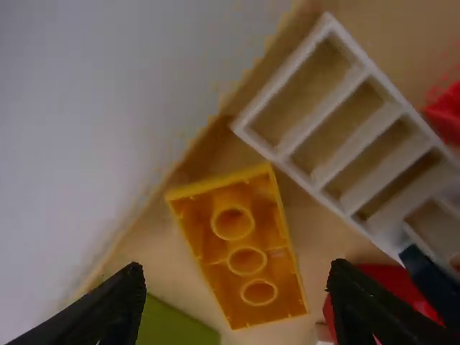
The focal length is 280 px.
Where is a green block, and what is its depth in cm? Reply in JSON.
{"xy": [173, 324], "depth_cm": 13.5}
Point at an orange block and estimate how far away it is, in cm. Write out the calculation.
Position in the image: (253, 248)
Edges: (198, 263), (288, 238)
Span in pixels = √((288 − 198)² + (263 − 238)²) = 93 px
Physical span ≈ 3.2 cm
Depth = focal length × physical span ÷ span in pixels = 280 × 3.2 ÷ 93 = 9.6 cm
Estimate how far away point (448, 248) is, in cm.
8.8
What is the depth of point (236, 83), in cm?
9.3
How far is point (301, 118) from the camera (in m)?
0.098
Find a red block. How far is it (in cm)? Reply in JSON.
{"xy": [399, 282], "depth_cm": 12.4}
